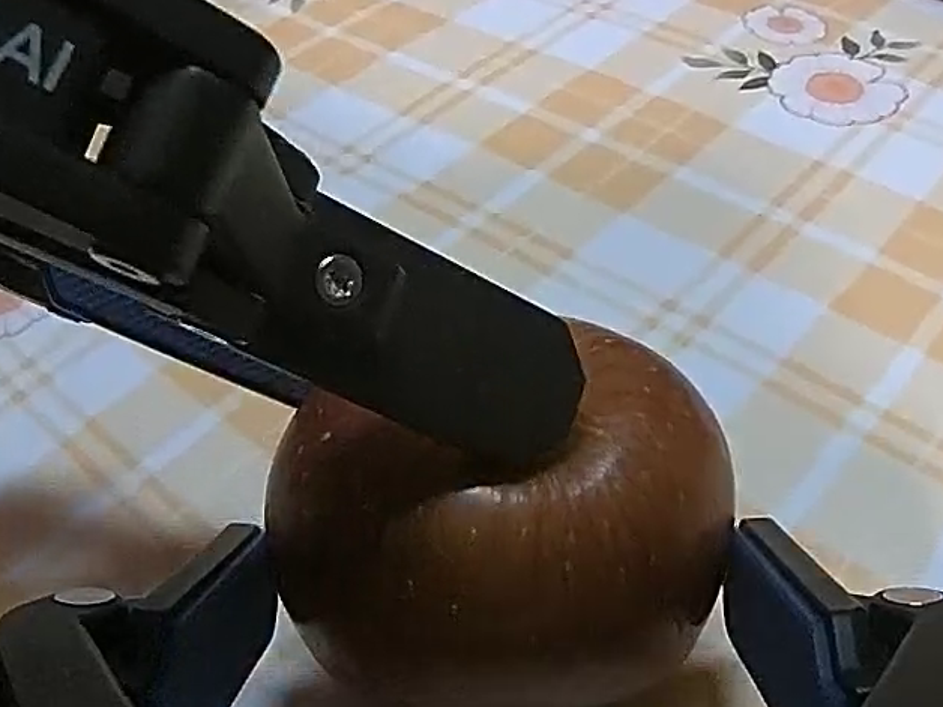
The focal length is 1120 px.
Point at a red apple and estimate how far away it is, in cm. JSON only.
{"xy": [479, 596], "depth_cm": 11.8}
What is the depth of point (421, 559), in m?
0.119
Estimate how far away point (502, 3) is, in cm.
35.8
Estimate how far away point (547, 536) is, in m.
0.119
